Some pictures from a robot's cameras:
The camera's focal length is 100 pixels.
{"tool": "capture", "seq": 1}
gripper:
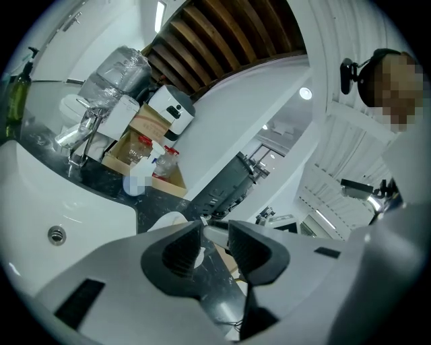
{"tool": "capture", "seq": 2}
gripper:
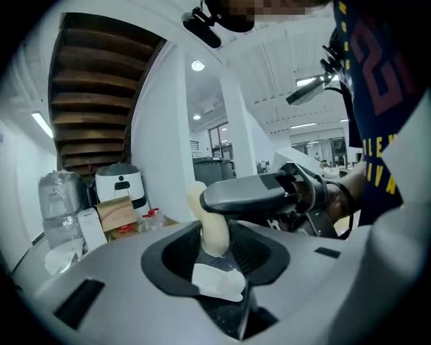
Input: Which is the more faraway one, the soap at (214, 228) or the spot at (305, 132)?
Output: spot at (305, 132)
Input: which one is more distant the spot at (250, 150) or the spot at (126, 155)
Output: spot at (126, 155)
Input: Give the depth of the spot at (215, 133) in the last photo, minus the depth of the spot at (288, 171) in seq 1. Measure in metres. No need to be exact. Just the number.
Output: 5.18
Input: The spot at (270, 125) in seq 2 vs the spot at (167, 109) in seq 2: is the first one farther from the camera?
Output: Yes
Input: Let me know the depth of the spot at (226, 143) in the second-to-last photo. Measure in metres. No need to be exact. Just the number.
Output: 0.75
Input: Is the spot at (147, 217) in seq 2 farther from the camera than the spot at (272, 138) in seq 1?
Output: No
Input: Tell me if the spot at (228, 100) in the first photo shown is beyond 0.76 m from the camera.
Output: Yes
